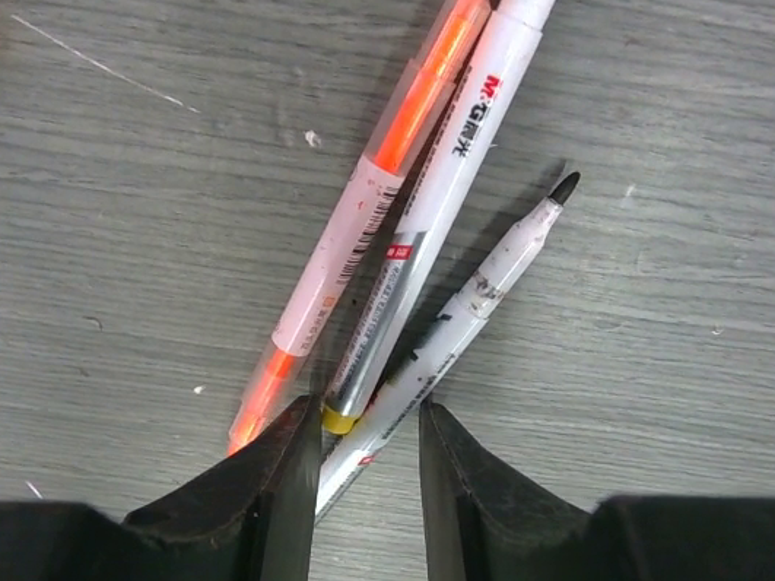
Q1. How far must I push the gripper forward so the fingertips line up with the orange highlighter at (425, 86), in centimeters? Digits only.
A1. 2.3

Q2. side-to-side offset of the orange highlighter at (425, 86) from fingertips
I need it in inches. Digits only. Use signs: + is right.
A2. +0.5

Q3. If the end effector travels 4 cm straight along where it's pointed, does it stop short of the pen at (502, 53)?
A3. No

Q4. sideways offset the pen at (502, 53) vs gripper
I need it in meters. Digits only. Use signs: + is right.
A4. +0.025

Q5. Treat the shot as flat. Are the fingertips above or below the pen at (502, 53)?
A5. Below

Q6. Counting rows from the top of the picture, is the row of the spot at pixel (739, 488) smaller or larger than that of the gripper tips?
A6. Larger

